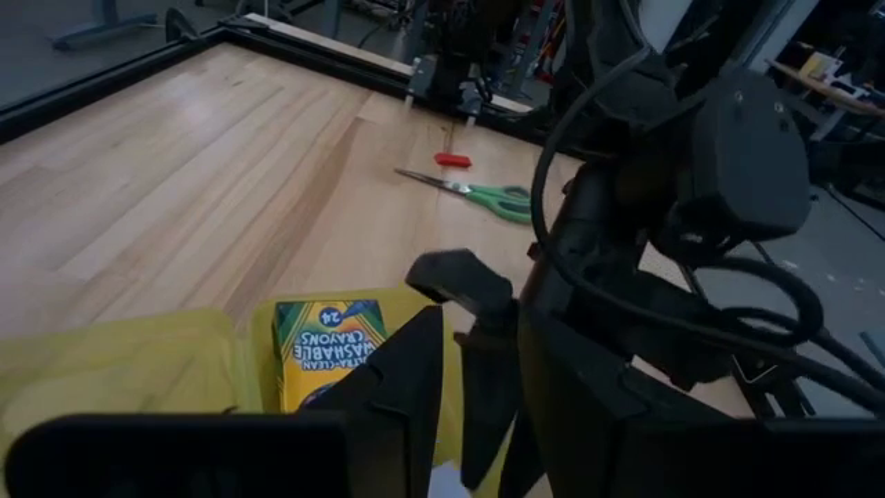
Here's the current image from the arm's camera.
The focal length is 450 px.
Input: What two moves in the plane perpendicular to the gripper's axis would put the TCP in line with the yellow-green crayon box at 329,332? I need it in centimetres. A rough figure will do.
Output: Move 9 cm left and 9 cm down.
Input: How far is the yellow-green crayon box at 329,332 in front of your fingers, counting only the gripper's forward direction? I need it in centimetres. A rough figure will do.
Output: Something like 16 cm.
